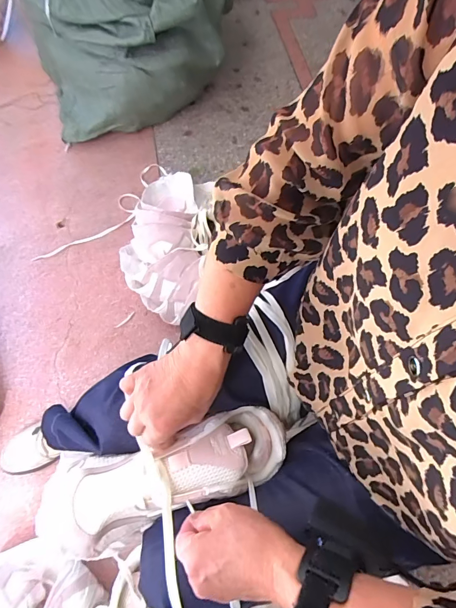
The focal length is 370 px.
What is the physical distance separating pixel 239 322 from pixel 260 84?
128.5 cm

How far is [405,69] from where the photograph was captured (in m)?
0.182

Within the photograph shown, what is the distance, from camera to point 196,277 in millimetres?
825

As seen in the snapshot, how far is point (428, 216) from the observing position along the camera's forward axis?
0.577 ft

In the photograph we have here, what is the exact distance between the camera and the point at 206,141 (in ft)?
3.869

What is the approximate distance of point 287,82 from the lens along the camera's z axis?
135.1 centimetres

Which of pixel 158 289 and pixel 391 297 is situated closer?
pixel 391 297

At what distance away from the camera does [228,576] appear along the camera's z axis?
288mm

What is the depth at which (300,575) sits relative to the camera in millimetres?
256

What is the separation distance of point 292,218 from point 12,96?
140.9cm

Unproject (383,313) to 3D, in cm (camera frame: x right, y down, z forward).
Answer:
(9.8, 0.5, 22.0)

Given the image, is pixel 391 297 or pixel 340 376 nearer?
pixel 391 297

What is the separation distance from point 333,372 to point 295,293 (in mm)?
136

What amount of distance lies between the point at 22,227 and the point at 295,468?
0.987m

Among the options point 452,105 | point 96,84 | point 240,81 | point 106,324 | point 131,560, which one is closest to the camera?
point 452,105

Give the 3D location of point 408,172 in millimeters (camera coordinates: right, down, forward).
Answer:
(98, -71, 186)

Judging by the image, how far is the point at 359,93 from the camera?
0.211 m

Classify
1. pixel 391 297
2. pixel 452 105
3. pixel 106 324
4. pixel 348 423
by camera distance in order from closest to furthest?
pixel 452 105 < pixel 391 297 < pixel 348 423 < pixel 106 324

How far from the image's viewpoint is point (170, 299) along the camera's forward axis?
0.825m

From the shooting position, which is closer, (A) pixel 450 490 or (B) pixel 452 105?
(B) pixel 452 105

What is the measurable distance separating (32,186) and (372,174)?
3.738 ft

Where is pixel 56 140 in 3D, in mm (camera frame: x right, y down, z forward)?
(-529, -517, 1180)

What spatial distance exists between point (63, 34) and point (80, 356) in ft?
2.719
